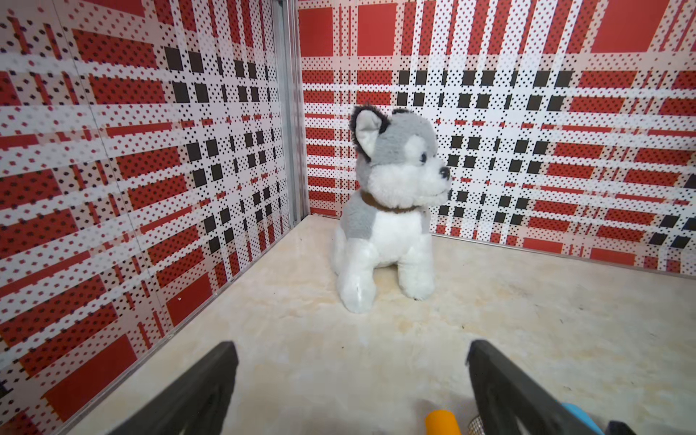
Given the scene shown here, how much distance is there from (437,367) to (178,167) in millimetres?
376

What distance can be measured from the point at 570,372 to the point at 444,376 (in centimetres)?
13.0

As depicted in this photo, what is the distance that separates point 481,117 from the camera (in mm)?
440

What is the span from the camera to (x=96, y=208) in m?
0.241

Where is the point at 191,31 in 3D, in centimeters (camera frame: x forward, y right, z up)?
(30.7, -20.2, 21.6)

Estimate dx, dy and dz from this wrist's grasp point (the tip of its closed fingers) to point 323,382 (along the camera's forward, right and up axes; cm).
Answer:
(13.6, -2.7, -9.9)

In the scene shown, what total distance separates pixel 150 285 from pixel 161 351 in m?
0.084

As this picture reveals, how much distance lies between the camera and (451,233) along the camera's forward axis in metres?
0.540

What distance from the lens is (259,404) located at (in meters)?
0.214

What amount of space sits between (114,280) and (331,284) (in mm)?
247

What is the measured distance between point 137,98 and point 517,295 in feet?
1.710

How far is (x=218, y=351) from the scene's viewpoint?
3.33 inches

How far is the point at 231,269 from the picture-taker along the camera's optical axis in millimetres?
430

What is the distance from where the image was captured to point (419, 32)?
0.415 meters

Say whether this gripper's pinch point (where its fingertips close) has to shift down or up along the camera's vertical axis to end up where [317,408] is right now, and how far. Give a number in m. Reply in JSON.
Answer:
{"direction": "down", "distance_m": 0.107}

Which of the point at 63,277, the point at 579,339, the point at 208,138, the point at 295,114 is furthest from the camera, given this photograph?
the point at 295,114

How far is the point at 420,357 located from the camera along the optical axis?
0.842 ft

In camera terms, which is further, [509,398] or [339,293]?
[339,293]

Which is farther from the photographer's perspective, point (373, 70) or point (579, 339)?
point (373, 70)

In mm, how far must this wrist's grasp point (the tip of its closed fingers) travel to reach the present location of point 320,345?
193

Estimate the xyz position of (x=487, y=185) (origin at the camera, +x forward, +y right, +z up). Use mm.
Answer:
(483, 268, 54)

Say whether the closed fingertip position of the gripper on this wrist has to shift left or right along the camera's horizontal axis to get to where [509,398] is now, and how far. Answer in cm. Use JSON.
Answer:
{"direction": "right", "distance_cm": 4.6}

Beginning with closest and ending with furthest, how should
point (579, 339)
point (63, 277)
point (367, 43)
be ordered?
point (63, 277) → point (579, 339) → point (367, 43)

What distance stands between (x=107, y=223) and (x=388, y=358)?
31.8cm

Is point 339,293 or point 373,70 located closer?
point 339,293

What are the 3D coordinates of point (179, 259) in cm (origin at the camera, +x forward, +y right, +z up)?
(33.3, -23.6, -5.7)

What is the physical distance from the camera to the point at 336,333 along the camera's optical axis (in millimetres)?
280
